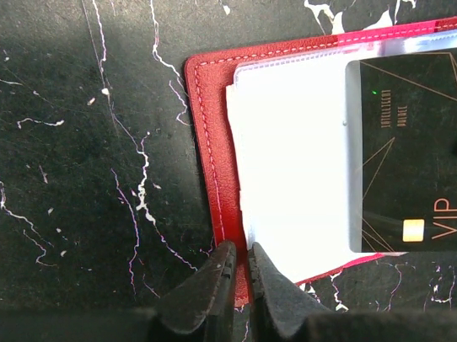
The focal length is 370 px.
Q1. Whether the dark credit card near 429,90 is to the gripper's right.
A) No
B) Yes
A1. B

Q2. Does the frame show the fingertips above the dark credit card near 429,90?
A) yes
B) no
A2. B

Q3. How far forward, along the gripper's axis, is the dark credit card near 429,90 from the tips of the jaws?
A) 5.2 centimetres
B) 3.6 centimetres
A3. B

